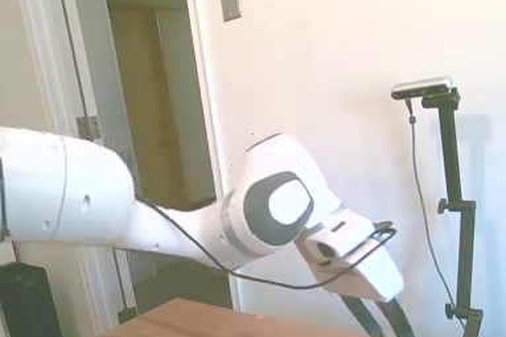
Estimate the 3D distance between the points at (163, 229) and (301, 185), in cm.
18.5
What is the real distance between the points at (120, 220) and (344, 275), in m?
0.331
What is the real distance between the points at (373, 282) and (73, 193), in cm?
37.1
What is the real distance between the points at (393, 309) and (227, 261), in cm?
23.2
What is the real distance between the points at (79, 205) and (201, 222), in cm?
22.7
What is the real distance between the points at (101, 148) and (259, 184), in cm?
19.8
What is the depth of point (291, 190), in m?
0.643
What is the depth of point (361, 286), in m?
0.688
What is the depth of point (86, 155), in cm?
49.5
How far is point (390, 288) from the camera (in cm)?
65.3
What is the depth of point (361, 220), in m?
0.670
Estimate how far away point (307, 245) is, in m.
0.701
